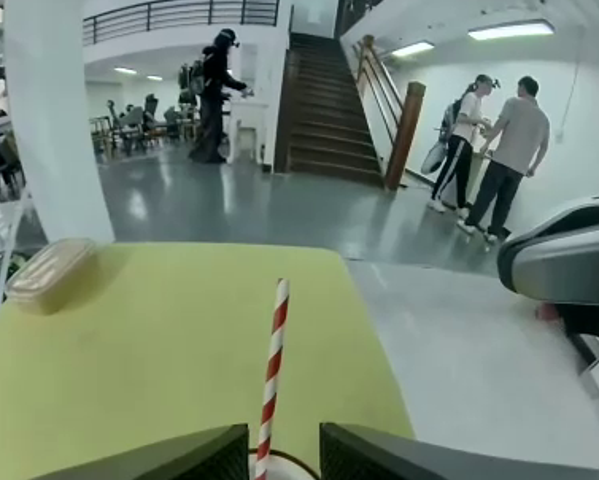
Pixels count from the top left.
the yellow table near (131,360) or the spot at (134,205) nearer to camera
the yellow table near (131,360)
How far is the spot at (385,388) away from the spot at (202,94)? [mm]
3196 mm
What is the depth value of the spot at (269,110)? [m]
2.510 m
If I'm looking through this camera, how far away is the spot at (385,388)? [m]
0.242 m
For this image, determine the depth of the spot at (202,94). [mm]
2557 mm
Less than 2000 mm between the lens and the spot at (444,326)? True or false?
true
